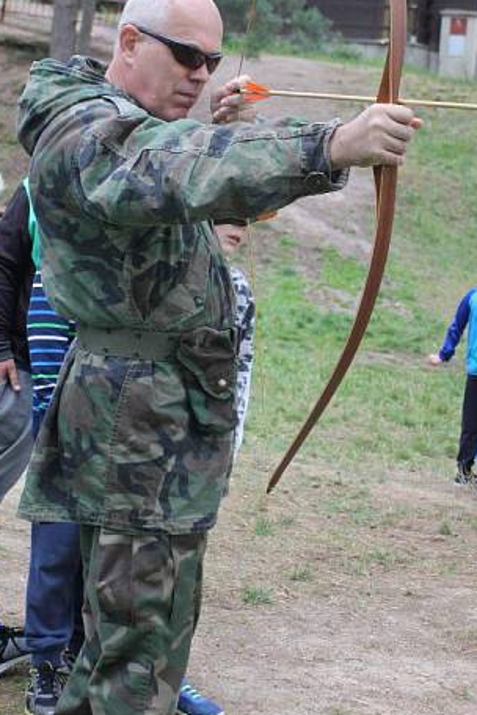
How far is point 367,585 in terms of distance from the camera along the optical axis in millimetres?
5623

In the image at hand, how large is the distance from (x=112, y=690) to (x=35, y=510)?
1.49 feet

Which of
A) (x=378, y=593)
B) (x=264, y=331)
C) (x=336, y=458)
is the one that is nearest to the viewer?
(x=378, y=593)

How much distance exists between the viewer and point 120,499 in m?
2.79

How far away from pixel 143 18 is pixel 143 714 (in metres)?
1.55

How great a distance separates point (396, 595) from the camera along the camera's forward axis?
5534 mm

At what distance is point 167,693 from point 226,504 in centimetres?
386

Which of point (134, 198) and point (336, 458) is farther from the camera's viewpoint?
point (336, 458)

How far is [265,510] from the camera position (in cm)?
671

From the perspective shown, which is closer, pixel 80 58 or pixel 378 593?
pixel 80 58

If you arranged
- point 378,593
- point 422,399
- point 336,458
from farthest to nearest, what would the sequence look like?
point 422,399
point 336,458
point 378,593

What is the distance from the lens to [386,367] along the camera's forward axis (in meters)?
12.3

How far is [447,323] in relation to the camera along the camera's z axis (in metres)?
14.5

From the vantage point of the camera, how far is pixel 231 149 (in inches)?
95.0

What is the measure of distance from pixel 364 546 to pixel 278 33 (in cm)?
1682

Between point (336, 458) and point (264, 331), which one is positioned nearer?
point (336, 458)

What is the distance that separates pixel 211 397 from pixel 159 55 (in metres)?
0.77

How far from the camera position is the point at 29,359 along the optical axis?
4374 millimetres

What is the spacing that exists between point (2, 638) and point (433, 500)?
377cm

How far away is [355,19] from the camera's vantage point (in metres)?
34.1

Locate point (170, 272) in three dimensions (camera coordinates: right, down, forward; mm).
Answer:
(-148, -185, 2732)

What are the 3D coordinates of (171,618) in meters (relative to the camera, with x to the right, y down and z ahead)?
(-0.15, 0.59, 2.87)

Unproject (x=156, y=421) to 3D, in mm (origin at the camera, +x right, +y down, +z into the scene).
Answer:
(-182, 140, 2795)
